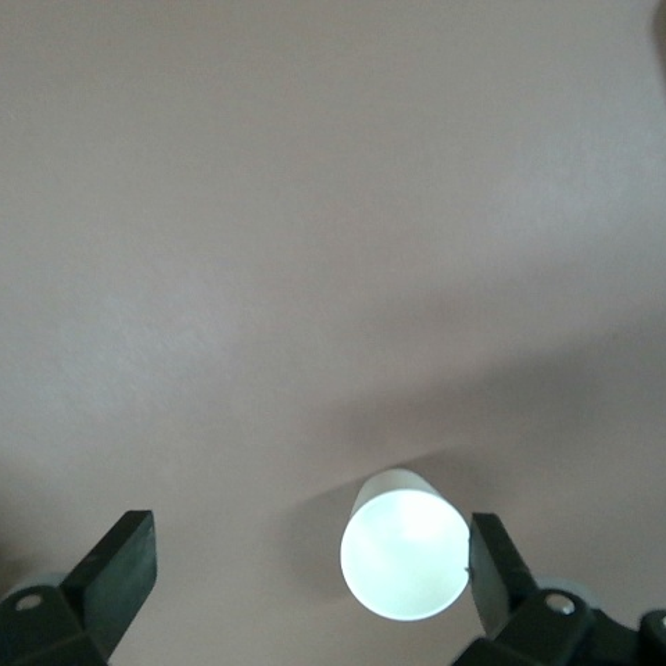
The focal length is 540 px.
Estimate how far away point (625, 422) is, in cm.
39.7
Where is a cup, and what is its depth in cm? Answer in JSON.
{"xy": [405, 564], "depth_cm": 31.4}
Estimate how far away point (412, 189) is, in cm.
38.8
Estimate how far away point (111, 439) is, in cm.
38.6
